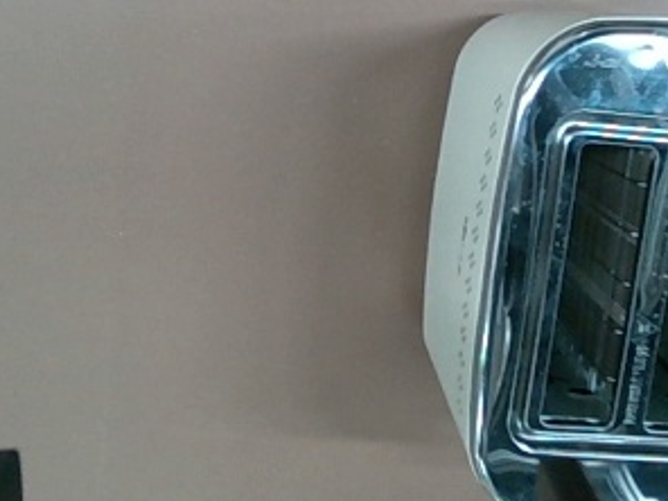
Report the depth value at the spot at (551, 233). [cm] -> 40.4 cm.
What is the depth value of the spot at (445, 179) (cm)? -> 53.5 cm.
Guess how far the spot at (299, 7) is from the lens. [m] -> 0.537 m.
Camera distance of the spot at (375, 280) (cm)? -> 59.2 cm.
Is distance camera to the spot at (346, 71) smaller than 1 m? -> Yep.
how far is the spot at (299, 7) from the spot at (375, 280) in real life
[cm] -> 18.7 cm.
